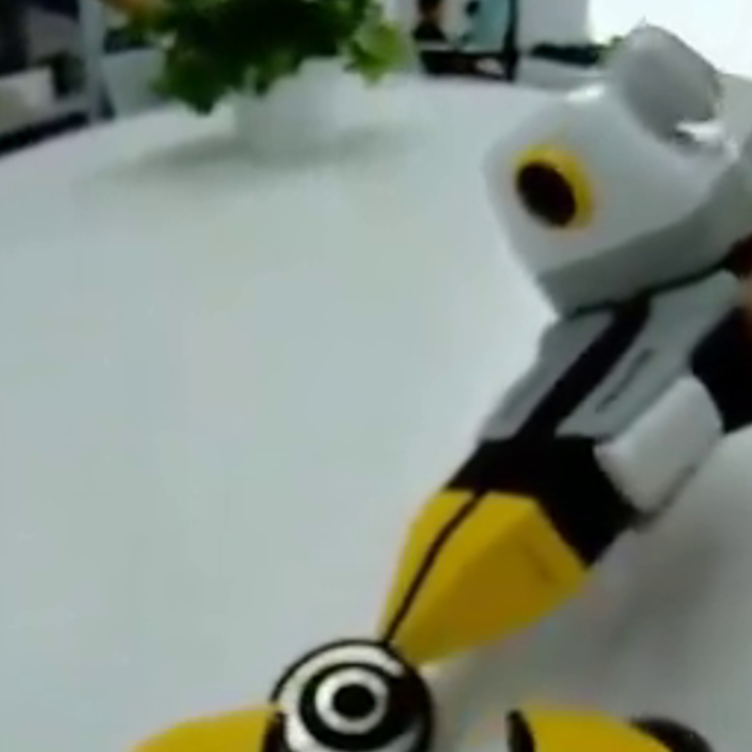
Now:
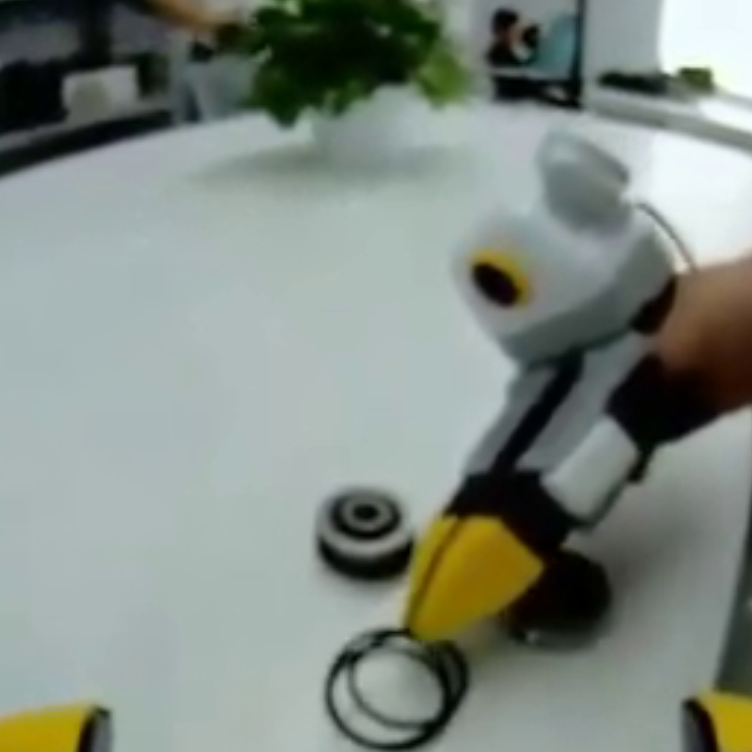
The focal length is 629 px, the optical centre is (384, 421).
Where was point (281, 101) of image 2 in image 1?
[198, 85]
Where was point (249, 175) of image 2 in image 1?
[170, 168]
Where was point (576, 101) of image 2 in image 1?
[511, 74]
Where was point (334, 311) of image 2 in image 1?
[270, 333]
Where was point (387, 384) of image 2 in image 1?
[351, 438]
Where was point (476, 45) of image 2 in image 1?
[401, 23]
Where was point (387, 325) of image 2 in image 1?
[341, 349]
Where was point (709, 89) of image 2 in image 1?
hidden
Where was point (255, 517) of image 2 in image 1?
[185, 679]
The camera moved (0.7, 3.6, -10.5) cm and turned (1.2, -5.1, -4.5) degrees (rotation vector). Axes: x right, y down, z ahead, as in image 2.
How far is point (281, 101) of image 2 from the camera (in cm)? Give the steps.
Same point in image 1: (198, 85)
Lens distortion: too large to triangulate
Estimated depth ≈ 80.9 cm
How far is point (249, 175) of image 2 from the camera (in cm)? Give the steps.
Same point in image 1: (170, 168)
Lens distortion: too large to triangulate
Estimated depth ≈ 83.1 cm
